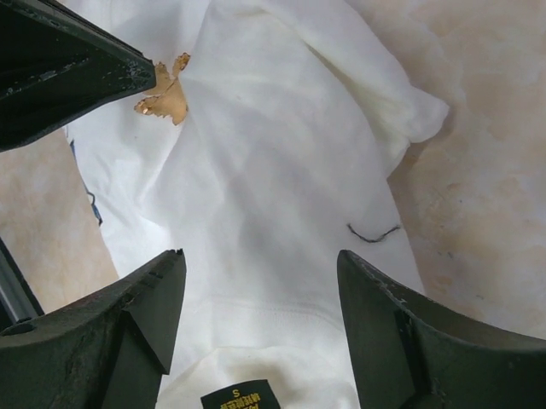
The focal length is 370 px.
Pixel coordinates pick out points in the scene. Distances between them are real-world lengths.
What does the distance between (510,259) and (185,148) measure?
16.5 centimetres

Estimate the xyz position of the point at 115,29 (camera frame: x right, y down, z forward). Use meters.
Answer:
(-0.097, -0.108, 0.226)

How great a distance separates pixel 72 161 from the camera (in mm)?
331

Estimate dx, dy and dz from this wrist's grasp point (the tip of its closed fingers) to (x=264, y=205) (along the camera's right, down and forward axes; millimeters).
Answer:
(2, -21, 22)

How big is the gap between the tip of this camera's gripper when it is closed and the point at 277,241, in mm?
25

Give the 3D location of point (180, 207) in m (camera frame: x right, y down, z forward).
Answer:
(-0.050, 0.002, 0.200)

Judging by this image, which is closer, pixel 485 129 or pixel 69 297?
pixel 485 129

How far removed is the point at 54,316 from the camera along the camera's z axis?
8.2 centimetres

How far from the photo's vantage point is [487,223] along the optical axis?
16.7 centimetres

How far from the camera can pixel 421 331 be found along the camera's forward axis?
7.2 centimetres

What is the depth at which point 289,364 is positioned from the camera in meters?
0.196

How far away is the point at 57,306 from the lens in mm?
340

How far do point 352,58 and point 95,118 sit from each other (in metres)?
0.175

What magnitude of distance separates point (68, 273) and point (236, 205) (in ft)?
0.780

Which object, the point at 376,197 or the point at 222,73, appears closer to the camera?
the point at 376,197

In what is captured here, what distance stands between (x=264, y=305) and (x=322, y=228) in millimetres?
49

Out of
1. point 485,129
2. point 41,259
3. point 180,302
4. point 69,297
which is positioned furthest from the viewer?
point 41,259

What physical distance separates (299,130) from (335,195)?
0.033 meters

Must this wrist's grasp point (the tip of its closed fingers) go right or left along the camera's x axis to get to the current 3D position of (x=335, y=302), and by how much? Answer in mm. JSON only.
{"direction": "right", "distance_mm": 34}

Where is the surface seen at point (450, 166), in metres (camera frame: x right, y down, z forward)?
(0.084, -0.018, 0.175)

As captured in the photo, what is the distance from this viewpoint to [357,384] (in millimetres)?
115

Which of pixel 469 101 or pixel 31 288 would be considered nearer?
pixel 469 101

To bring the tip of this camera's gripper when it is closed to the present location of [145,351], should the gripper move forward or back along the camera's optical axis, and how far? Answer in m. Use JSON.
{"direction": "back", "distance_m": 0.049}

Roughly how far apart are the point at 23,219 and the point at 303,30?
36.0 centimetres

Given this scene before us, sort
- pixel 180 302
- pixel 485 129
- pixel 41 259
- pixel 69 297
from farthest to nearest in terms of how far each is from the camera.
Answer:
pixel 41 259 > pixel 69 297 > pixel 485 129 > pixel 180 302

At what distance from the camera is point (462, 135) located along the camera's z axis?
173mm

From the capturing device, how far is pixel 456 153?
0.571 feet
